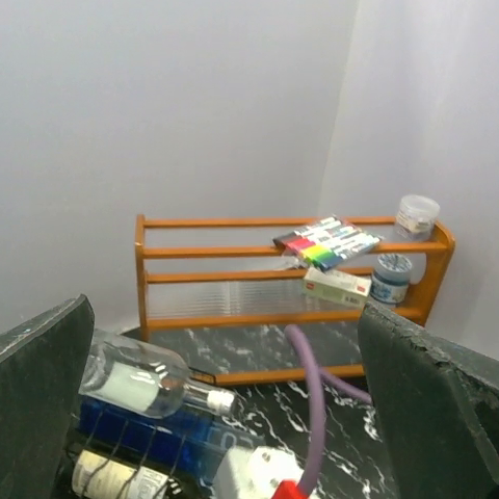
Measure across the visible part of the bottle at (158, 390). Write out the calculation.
Actual size ≈ 9.0 cm
Endpoints: (150, 417), (172, 351)
Size in pixels = √((172 - 150)² + (417 - 351)²) = 70 px
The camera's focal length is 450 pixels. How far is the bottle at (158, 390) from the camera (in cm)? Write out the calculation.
Depth = focal length × actual size / size in pixels = 450 × 9.0 / 70 = 57.9 cm
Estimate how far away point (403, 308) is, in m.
0.791
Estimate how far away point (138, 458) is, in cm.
60.3
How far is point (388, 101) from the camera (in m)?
0.899
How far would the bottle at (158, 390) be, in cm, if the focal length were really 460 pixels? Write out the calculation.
Depth = focal length × actual size / size in pixels = 460 × 9.0 / 70 = 59.1 cm
